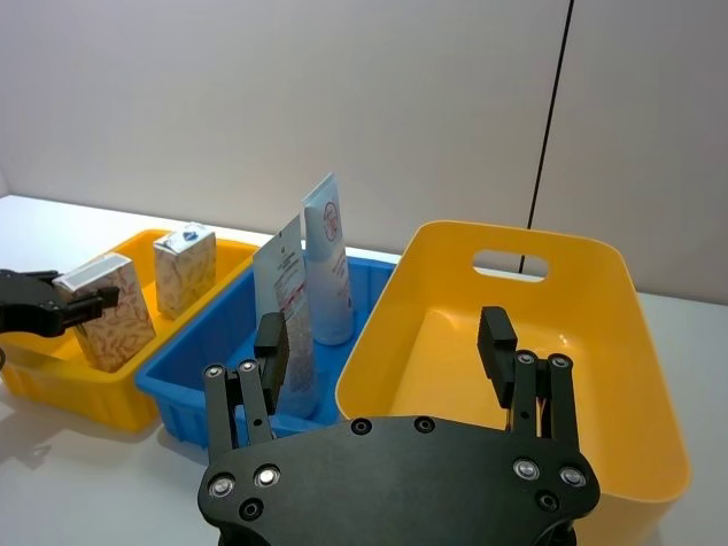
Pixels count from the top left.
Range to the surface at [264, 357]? About 6.5 inches.
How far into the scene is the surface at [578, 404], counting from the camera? Estimated at 16.4 inches.
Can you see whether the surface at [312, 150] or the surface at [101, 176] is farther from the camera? The farther one is the surface at [101, 176].
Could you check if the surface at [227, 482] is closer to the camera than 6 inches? Yes
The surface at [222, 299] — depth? Somewhere near 17.7 inches.
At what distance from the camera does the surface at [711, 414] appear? That's 16.8 inches.
